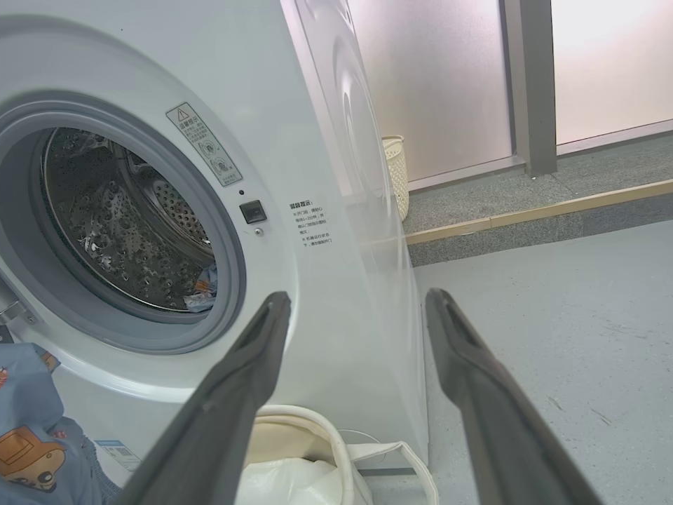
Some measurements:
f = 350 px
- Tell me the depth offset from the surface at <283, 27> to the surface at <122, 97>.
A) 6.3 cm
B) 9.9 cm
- A
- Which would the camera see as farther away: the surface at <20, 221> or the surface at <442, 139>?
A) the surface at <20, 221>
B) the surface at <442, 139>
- B
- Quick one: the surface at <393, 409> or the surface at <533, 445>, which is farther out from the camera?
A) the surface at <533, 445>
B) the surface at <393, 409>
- B
